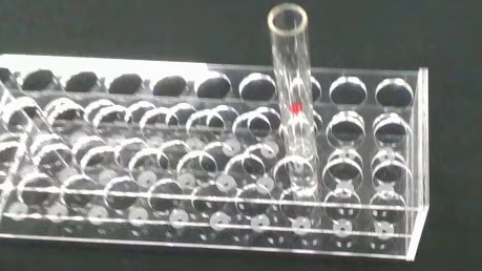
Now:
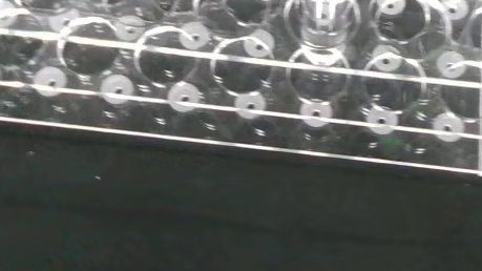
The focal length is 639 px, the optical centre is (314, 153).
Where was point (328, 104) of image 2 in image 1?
[308, 220]
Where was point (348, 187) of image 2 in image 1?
out of view
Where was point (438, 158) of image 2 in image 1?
[379, 249]
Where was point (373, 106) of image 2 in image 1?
[336, 220]
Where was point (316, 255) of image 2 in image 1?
out of view
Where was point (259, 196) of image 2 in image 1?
out of view
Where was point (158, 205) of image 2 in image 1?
out of view
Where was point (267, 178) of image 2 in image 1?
[272, 268]
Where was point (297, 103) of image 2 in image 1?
[289, 222]
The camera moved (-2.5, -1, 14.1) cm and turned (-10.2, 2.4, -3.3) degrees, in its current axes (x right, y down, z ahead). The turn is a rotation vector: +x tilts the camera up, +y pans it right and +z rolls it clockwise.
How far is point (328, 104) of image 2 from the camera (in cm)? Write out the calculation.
Same point in image 1: (308, 220)
Lens distortion: small
With the camera's turn undone = (308, 220) rotated by (10.2, -2.4, 3.3) degrees = (281, 105)
Disparity in x = 281 - 328 = -47 px
Pixels from centre = 281 - 314 = -33 px
Depth = (focal length × move right - pixels from centre × move ahead) / disparity = (639 × (-2.5) - (-33) × 14.1) / (-47) = (-1597.5 - (-465.3)) / (-47) = -1132.2 / (-47) = 24.1 cm
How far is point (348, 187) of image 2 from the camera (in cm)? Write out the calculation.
Same point in image 1: out of view, so can't triangulate
Estimated depth ≈ 22.8 cm
